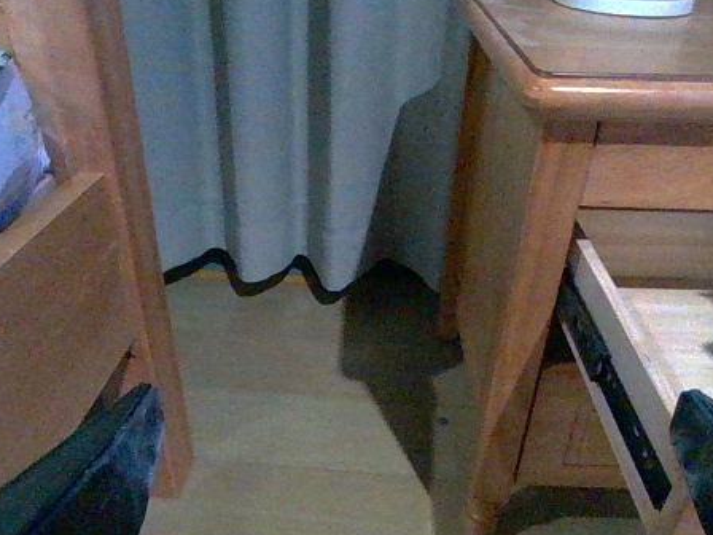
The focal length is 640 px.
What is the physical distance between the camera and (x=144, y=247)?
1.846ft

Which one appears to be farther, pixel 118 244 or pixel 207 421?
pixel 207 421

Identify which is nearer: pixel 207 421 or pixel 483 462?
pixel 483 462

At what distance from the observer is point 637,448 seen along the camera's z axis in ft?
1.103

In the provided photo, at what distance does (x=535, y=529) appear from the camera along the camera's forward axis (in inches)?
26.23

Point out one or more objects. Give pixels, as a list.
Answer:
- nightstand [675,54]

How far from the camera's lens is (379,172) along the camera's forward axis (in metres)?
0.936

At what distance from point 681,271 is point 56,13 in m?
0.488

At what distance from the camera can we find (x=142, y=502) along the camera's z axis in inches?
3.70

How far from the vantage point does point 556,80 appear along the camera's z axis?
0.387 metres

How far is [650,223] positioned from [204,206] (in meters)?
0.722

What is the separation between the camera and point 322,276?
1.045 m

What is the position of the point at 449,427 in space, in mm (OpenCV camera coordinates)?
(117, 201, 795)

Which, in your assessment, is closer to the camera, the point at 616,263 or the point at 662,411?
the point at 662,411

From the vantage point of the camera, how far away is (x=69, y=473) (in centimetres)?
7.6

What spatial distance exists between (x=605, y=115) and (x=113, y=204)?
36.8 cm

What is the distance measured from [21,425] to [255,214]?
610 millimetres

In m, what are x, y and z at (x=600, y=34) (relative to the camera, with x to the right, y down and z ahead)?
(0.191, -0.182, 0.498)
